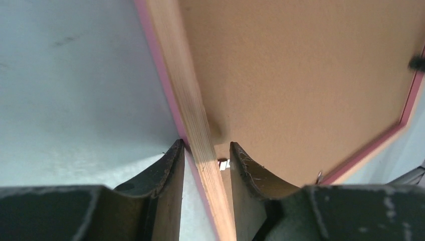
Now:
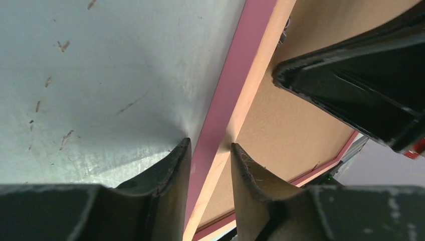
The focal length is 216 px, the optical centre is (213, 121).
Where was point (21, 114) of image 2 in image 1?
out of view
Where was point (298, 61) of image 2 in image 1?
moved
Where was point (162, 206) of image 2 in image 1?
on the gripper
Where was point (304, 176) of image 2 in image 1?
hidden
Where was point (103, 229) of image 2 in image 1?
on the gripper
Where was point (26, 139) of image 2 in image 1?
out of view
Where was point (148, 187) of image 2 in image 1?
on the gripper
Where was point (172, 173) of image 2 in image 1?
on the gripper
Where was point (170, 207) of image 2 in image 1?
on the gripper
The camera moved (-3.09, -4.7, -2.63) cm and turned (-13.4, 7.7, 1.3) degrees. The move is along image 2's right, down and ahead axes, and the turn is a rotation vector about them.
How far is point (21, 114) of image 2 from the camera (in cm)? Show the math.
Match in image 1: out of view, so can't triangulate
Depth ≈ 8.2 cm
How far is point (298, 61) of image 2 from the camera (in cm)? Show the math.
Match in image 1: it moved, so can't triangulate
Depth ≈ 13.7 cm
